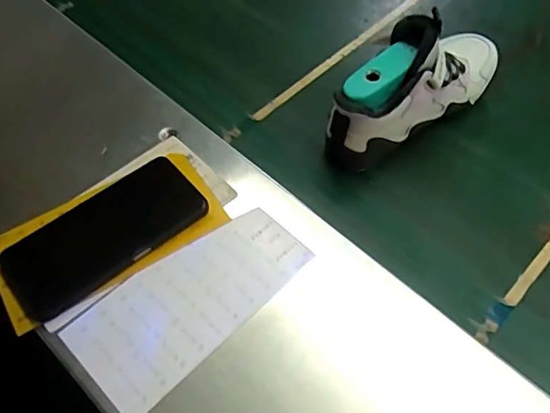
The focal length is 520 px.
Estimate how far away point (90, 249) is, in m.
0.447
